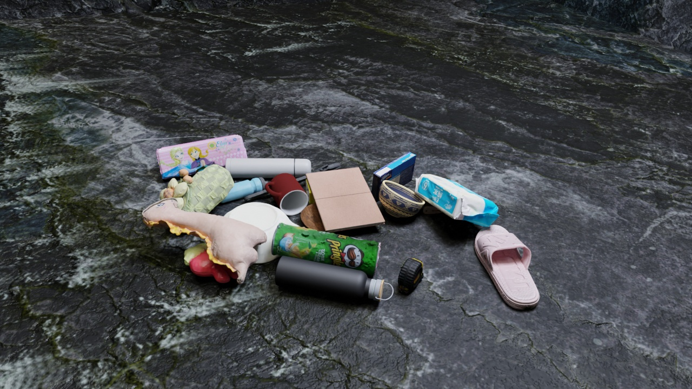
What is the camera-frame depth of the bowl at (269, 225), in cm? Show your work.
Edges: (241, 204), (276, 258)
True span parallel to the image plane ≈ 14.4 cm
Apparent span = √((276 - 241)² + (258 - 204)²) = 64 px
Focal length ≈ 500 px
Distance = focal length · true span / apparent span = 500 · 14.4 / 64 = 112.5 cm
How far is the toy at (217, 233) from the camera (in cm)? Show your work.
Edges: (161, 199), (255, 261)
True span parallel to the image plane ≈ 22.7 cm
Apparent span = √((255 - 161)² + (261 - 199)²) = 113 px
Distance = focal length · true span / apparent span = 500 · 22.7 / 113 = 100.4 cm
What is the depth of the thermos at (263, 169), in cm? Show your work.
Edges: (225, 168), (311, 168)
True span parallel to the image plane ≈ 22.8 cm
Apparent span = 311 - 225 = 86 px
Distance = focal length · true span / apparent span = 500 · 22.8 / 86 = 132.6 cm
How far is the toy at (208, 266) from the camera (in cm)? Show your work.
Edges: (188, 248), (227, 282)
True span parallel to the image plane ≈ 10.7 cm
Apparent span = √((227 - 188)² + (282 - 248)²) = 52 px
Distance = focal length · true span / apparent span = 500 · 10.7 / 52 = 102.9 cm
